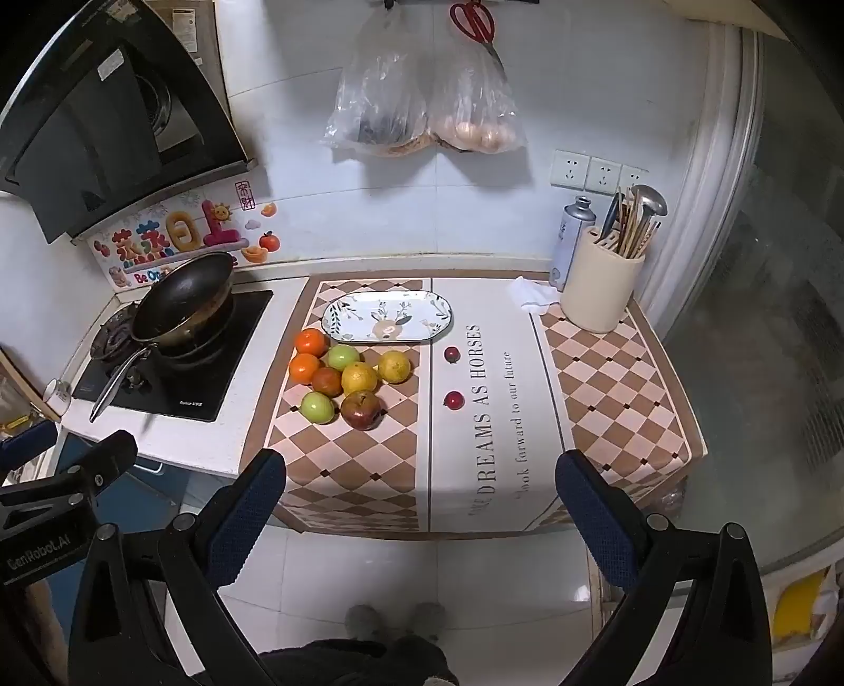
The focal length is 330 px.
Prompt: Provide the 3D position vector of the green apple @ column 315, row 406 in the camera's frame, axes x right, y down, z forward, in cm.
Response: (-17.5, 7.8, 51.9)

